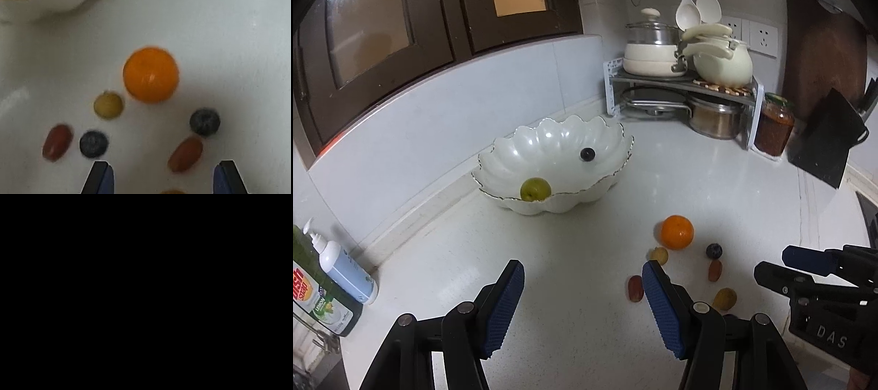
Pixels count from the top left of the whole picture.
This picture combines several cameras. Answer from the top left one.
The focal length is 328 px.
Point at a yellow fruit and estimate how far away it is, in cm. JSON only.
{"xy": [108, 104], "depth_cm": 25.3}
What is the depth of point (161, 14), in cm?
33.2
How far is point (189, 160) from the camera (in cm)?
22.2
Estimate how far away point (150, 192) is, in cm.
22.2
